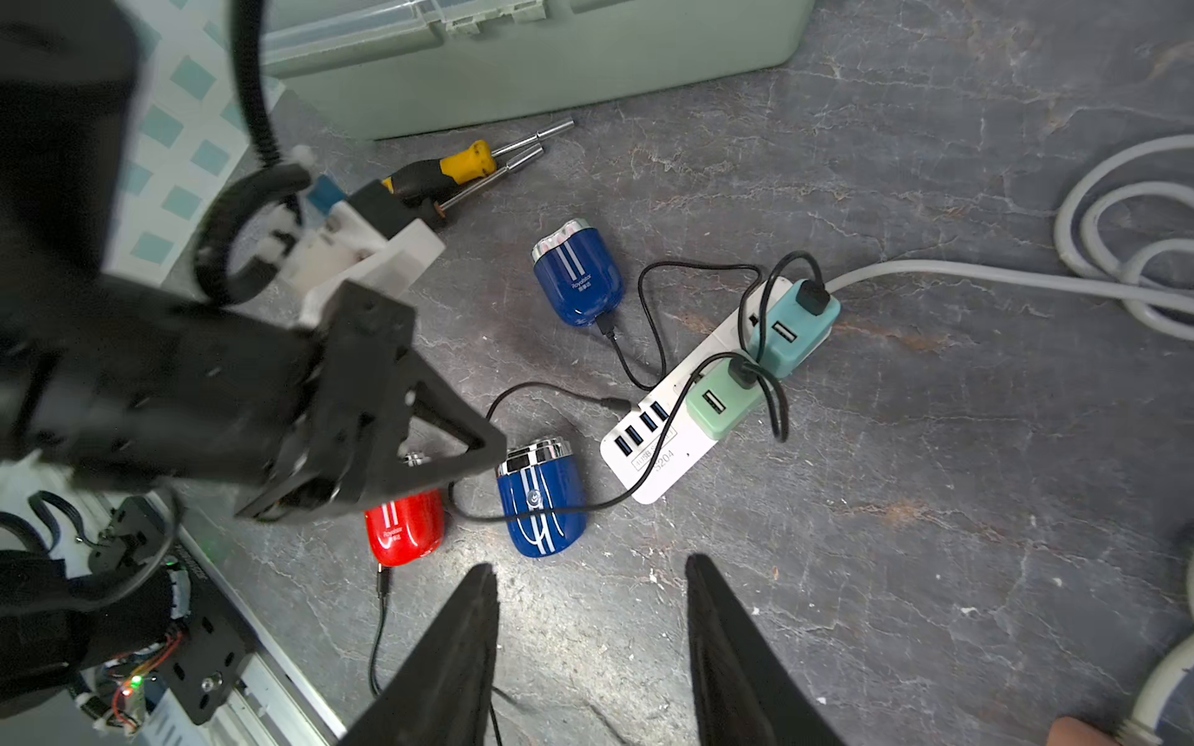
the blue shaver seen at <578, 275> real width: 5 centimeters
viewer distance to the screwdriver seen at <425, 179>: 36 centimeters
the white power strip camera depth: 26 centimeters
